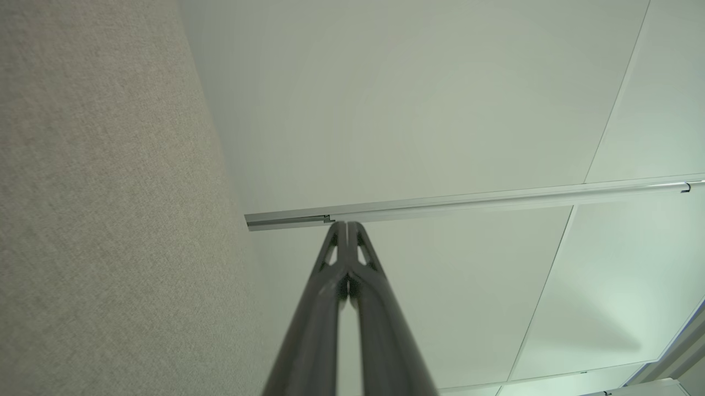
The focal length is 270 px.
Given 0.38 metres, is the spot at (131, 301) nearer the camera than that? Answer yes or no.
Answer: yes
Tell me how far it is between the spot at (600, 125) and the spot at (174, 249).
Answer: 0.971 metres
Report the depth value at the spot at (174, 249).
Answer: 0.233 metres
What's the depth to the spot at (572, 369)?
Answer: 1.261 metres
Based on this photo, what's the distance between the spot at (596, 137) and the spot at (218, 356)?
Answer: 0.977 metres
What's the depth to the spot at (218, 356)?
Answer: 0.282 metres
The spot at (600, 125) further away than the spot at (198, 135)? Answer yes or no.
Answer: yes
